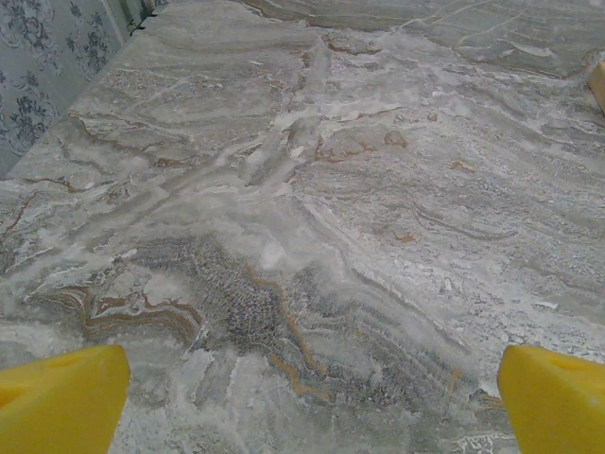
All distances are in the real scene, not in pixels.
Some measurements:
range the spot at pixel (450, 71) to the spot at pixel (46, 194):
282 millimetres
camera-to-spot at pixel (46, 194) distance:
217 millimetres
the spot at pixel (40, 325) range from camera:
166 millimetres
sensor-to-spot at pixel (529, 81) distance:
258 millimetres
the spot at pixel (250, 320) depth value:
162 millimetres
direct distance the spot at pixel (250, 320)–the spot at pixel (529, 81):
250 millimetres
